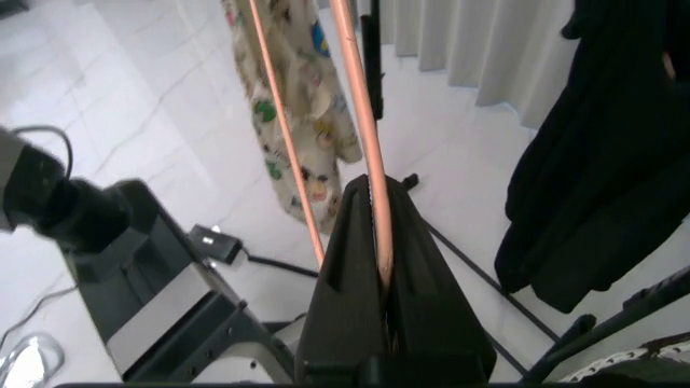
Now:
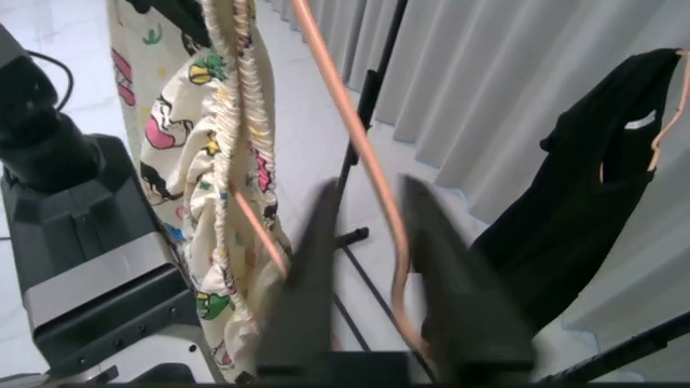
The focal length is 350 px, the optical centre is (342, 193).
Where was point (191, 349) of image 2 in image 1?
[252, 365]
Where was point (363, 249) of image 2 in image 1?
[419, 194]
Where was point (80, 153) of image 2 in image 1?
[106, 208]
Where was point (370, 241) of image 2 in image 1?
[423, 186]
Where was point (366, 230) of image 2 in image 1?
[415, 177]
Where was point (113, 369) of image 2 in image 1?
out of view
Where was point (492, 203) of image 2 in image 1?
[545, 107]
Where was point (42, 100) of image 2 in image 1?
[53, 174]
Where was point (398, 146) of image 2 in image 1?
[427, 76]
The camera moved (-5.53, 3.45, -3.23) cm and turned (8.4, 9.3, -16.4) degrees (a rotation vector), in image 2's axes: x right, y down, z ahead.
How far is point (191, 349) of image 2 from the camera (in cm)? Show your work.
Same point in image 1: (252, 365)
Lens distortion: small
Corrected for the turn = (252, 365) rotated by (-8.4, -9.3, 16.4) degrees = (116, 401)
Shift in x = 116 - 191 = -75 px
Pixels from centre = 116 - 342 = -226 px
Depth = (focal length * move right - pixels from centre * move ahead) / shift = (350 * (-5.53) - (-226) * (-3.23)) / (-75) = (-1935.5 - 729.98) / (-75) = -2665.48 / (-75) = 35.5 cm
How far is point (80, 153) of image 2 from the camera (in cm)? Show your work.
Same point in image 1: (106, 208)
Lens distortion: small
Corrected for the turn = (106, 208) rotated by (-8.4, -9.3, 16.4) degrees = (11, 179)
Shift in x = 11 - 80 = -69 px
Pixels from centre = 11 - 342 = -331 px
Depth = (focal length * move right - pixels from centre * move ahead) / shift = (350 * (-5.53) - (-331) * (-3.23)) / (-69) = (-1935.5 - 1069.13) / (-69) = -3004.63 / (-69) = 43.5 cm
